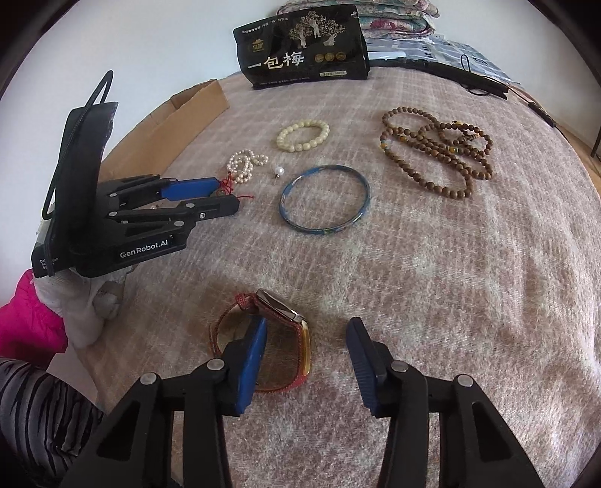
Q: depth from camera for the surface at (x=474, y=227)
Reply in plain English.
A: 12.8 cm.
Q: How far does the camera sit from the surface at (x=459, y=359)? Reply in plain English.
A: Depth: 9.6 cm.
Q: I'd like to know the distance between the surface at (x=159, y=373) and the surface at (x=164, y=134). Reply in plain English.
A: Just about 29.6 cm.
